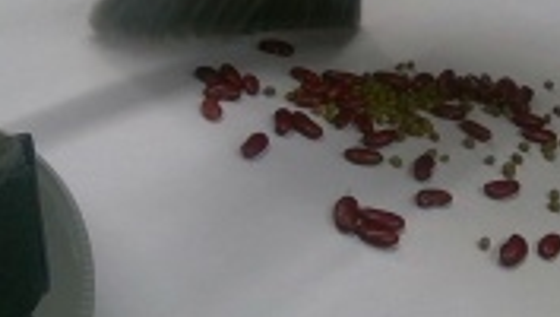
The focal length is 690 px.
distance from the surface at 520,42 to the surface at 121,103 - 23 centimetres
3D dist the beans at 400,131 to the surface at 147,156 - 11 centimetres
dist the surface at 349,248 to the surface at 93,87 - 13 centimetres
lens-to-beans at 400,131 distance - 31 centimetres
